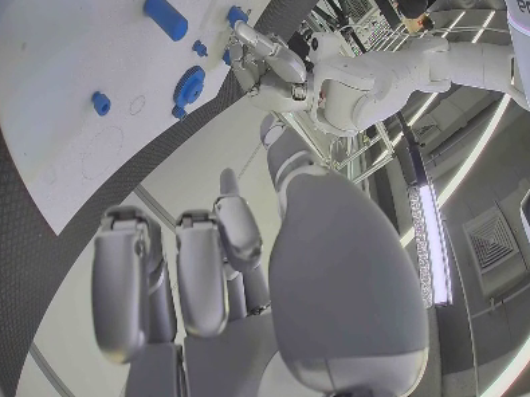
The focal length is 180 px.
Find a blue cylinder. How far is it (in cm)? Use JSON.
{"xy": [169, 24], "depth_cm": 9.0}
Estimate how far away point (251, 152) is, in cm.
141.0
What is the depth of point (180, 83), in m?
0.224
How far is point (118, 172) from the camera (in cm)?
21.8
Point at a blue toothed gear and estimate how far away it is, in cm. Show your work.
Location: (189, 86)
Edge pixels: (172, 113), (202, 68)
Size in the image = √((202 - 172)² + (113 - 68)²) = 54 px
Actual size ≈ 7.8 cm
Distance = focal length × actual size / size in the image = 180 × 7.8 / 54 = 26.0 cm
